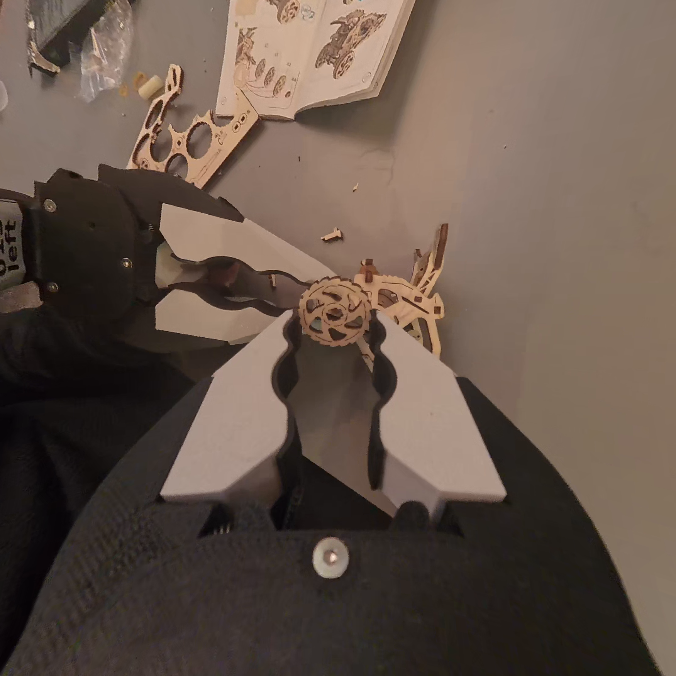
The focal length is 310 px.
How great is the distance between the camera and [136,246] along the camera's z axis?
0.517 feet

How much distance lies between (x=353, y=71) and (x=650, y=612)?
0.348 meters

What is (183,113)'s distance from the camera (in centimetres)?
30.9

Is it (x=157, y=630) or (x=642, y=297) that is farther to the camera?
(x=642, y=297)

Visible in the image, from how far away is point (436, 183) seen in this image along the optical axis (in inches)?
8.18

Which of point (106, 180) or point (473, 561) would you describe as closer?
point (473, 561)

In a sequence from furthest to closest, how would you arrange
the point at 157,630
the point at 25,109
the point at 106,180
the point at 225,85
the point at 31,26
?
the point at 25,109, the point at 31,26, the point at 225,85, the point at 106,180, the point at 157,630

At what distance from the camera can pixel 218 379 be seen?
0.091 metres

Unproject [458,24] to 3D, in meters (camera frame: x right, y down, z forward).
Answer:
(0.078, -0.204, 0.207)

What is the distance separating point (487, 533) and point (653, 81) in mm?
242

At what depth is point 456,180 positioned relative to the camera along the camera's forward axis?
202 mm

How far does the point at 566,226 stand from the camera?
17.7cm

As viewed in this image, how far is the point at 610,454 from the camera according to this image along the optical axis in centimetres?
16.4

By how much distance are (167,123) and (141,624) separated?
40.4 cm

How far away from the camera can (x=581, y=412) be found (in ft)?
0.559

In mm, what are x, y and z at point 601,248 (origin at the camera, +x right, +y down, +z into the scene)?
(142, -48, 170)

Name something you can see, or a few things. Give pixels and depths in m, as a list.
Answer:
- open instruction booklet (314, 44): 0.239 m
- model (405, 305): 0.160 m
- punched-out wooden sheet (188, 137): 0.293 m

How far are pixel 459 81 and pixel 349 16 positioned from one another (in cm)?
9.0
